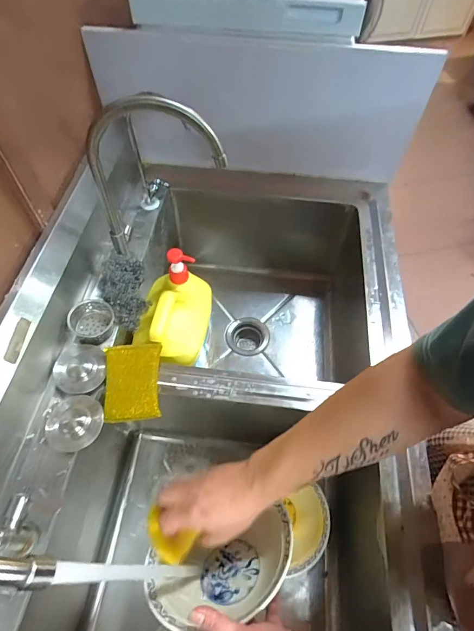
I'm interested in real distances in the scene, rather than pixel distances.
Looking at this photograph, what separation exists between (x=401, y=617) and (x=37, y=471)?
51.9cm

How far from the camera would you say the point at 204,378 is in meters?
0.615

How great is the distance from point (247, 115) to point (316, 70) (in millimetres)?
246

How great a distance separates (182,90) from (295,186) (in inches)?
14.63

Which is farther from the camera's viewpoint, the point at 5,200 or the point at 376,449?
the point at 5,200

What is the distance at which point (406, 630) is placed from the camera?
0.449m

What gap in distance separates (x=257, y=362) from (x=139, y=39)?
30.51 inches

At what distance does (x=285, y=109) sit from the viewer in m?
0.918

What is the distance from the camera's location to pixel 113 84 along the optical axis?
967 millimetres

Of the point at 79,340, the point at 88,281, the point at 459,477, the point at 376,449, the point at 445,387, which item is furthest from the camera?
the point at 88,281

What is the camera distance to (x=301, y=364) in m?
0.920

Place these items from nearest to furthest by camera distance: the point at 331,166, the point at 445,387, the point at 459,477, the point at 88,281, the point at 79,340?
the point at 445,387
the point at 459,477
the point at 79,340
the point at 88,281
the point at 331,166

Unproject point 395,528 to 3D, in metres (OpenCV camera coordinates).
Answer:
(0.218, 0.294, 0.514)

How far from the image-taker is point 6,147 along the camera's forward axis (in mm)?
516

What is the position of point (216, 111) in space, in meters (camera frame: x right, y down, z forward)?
(-0.053, -0.537, 0.969)

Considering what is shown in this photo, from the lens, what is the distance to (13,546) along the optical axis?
0.467m

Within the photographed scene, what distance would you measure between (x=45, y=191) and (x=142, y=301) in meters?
0.241

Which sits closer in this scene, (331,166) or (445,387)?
(445,387)

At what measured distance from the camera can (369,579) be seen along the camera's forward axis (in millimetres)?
735

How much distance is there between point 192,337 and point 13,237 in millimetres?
344

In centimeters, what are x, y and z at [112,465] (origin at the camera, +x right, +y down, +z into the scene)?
(-24.7, 29.8, 74.0)

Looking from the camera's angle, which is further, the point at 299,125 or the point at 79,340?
the point at 299,125

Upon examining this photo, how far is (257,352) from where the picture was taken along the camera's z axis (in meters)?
0.956
